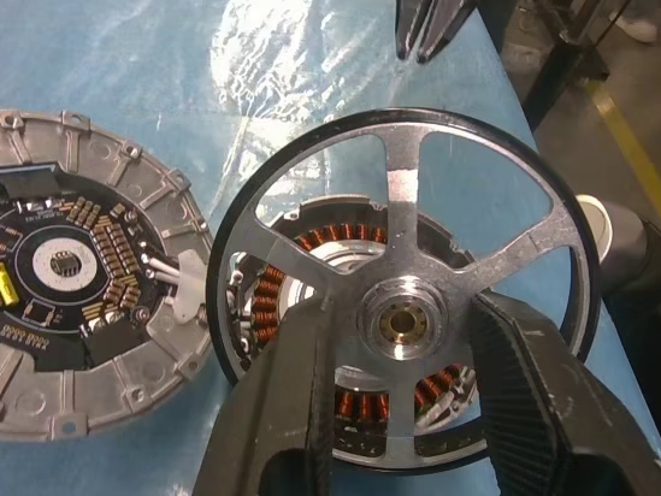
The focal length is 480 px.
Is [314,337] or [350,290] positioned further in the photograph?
[350,290]

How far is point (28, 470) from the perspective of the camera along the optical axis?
0.16m

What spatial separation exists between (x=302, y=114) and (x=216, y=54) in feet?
0.25

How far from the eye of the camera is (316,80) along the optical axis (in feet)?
0.99

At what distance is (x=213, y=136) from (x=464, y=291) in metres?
0.20

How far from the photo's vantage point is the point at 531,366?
6.5 cm

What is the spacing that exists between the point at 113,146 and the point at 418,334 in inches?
4.69

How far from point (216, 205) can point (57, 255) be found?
100mm

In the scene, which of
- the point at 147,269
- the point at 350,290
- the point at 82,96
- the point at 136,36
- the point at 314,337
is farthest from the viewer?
the point at 136,36

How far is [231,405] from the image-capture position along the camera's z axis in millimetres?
65

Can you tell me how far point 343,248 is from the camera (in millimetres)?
176

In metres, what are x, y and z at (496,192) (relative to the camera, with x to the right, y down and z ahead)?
(0.093, -0.031, 0.260)

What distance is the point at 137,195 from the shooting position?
15.6 cm

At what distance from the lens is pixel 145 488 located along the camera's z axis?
156 mm

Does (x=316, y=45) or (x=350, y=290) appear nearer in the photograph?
(x=350, y=290)

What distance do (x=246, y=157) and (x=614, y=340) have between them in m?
0.20

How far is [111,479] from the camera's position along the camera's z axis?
15.7 cm

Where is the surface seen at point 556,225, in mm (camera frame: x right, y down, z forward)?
(43, -4, 88)

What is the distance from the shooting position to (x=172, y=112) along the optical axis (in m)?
0.27

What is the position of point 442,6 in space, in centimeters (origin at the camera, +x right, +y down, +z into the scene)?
(3.2, -7.0, 13.5)

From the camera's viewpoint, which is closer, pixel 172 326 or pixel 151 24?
pixel 172 326

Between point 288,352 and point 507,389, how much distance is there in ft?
0.11

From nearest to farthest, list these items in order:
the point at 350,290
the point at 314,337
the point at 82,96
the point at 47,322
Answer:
1. the point at 314,337
2. the point at 350,290
3. the point at 47,322
4. the point at 82,96
